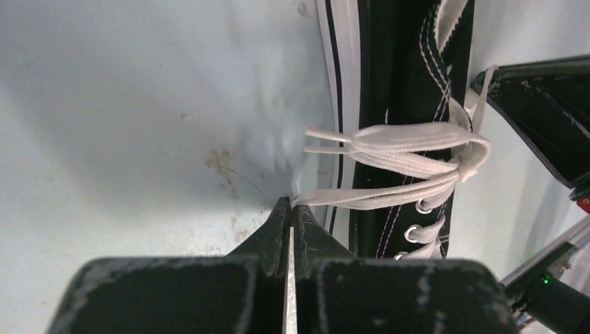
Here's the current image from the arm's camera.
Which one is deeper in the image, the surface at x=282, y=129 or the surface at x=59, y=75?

The surface at x=282, y=129.

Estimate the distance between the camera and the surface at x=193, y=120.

4.5 in.

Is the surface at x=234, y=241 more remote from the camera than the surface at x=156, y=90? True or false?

True.

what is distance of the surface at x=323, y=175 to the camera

6.2 in.

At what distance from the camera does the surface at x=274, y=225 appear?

4.1 in.

